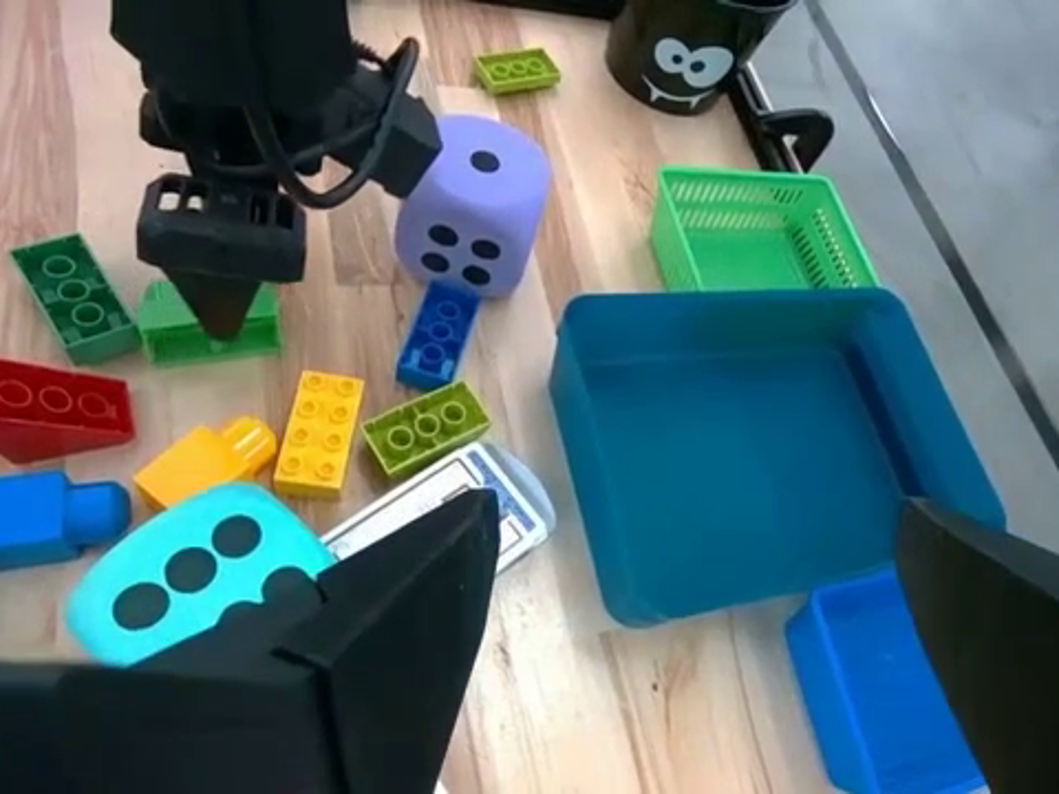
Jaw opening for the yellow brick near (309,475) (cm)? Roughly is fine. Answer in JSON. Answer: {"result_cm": 3}
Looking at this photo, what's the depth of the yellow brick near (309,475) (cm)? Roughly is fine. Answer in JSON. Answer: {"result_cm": 36}
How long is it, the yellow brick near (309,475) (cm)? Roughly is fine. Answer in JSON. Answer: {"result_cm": 7}
